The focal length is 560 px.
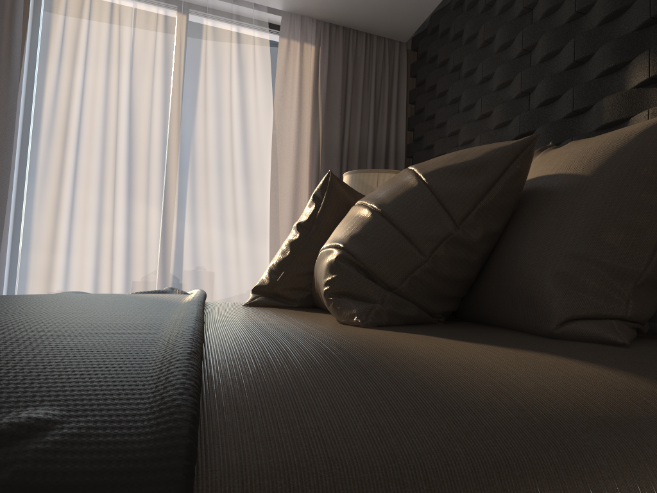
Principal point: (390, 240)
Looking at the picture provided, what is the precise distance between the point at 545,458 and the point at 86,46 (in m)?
3.68

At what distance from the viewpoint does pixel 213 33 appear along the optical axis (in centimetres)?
369

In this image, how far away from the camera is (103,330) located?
0.68 m

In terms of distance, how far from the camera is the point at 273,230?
378cm

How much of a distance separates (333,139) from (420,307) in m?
2.94

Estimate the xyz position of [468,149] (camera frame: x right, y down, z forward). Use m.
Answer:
(0.17, -0.19, 1.20)

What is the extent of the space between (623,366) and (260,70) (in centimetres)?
354

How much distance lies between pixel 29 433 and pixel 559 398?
19.9 inches

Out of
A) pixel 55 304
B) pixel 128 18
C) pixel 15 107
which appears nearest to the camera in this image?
pixel 55 304

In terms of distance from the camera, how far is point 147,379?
521 mm

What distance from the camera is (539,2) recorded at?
8.21 feet

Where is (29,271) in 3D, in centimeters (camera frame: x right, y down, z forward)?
(-201, 17, 314)

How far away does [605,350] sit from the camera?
2.86 feet

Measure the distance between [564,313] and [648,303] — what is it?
180 mm

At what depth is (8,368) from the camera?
0.52 meters

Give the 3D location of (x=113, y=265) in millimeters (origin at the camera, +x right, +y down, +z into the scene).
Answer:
(-1657, 147, 3372)

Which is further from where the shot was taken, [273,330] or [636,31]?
[636,31]

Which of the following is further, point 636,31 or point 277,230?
point 277,230

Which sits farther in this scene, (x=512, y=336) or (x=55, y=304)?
(x=55, y=304)

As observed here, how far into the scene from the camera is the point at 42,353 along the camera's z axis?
1.85ft

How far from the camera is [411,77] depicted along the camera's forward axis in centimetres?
414

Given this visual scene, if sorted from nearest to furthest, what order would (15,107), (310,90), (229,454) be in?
(229,454)
(15,107)
(310,90)

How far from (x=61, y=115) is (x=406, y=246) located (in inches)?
115
